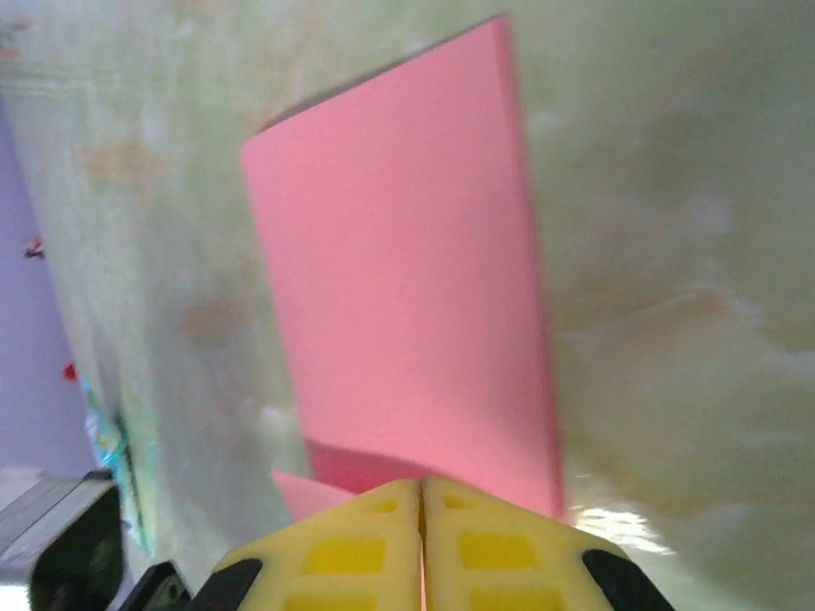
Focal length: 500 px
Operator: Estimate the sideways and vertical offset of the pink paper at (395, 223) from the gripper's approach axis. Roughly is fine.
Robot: left by 1 centimetre / up by 4 centimetres
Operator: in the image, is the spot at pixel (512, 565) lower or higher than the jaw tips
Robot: lower
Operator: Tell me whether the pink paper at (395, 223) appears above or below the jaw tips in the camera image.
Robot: above
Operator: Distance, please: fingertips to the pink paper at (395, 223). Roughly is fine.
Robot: 6 centimetres
